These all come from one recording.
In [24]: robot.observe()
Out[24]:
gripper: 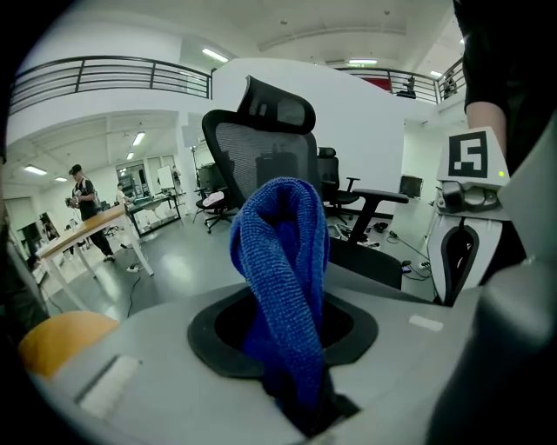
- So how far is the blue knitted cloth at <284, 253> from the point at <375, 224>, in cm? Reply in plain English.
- Looks like 214.7 cm.
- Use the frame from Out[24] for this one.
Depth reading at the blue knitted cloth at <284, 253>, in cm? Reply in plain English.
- That's 7.4 cm.
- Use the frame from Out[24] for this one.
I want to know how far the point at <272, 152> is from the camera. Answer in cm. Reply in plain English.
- About 41.7 cm from the camera.
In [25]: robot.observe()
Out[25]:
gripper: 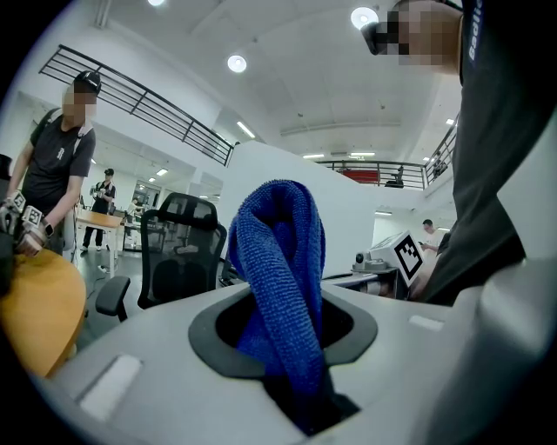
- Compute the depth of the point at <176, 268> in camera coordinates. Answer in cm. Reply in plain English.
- Maybe 59.3 cm.
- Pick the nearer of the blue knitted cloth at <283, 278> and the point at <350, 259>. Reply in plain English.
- The blue knitted cloth at <283, 278> is closer.
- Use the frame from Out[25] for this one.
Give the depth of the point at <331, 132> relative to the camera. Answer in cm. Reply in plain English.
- It's 495.0 cm away.
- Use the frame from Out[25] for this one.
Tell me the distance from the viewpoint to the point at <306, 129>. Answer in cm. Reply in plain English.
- About 514.7 cm.
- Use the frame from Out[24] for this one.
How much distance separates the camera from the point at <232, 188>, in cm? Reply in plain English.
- It's about 31.7 cm away.
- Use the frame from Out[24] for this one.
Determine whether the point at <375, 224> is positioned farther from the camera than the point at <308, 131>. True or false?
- true
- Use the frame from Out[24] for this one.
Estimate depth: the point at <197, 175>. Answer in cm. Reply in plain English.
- Maybe 222.9 cm.
